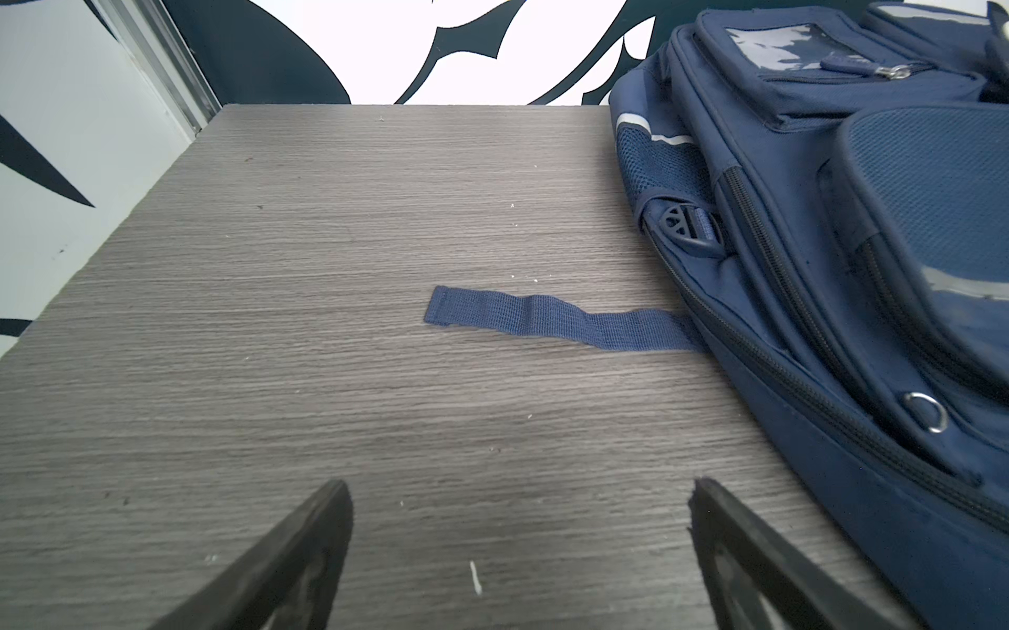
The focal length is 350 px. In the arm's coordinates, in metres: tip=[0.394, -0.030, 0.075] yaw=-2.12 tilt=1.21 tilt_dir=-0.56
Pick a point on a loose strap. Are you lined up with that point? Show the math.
Loose strap: at (552, 321)
Where the gripper would land if lowered vertically: (507, 547)
Error right in the picture ≈ 0.024 m
Error up in the picture ≈ 0.100 m
Picture right, in the arm's axes = (cos(yaw), sin(yaw)) = (cos(-2.12), sin(-2.12)) = (-0.522, -0.853)
Picture up, in the arm's axes = (-sin(yaw), cos(yaw)) = (0.853, -0.522)
Move = error right × picture right + error up × picture up = 0.024 × (-0.522, -0.853) + 0.100 × (0.853, -0.522) = (0.073, -0.073) m
New position = tip + move = (0.394, -0.030) + (0.073, -0.073) = (0.467, -0.103) m
Length of the move = √(0.073² + (-0.073)²) = 0.103 m
Lined up (within 0.02 m)? 0.103 ≥ 0.02, so no
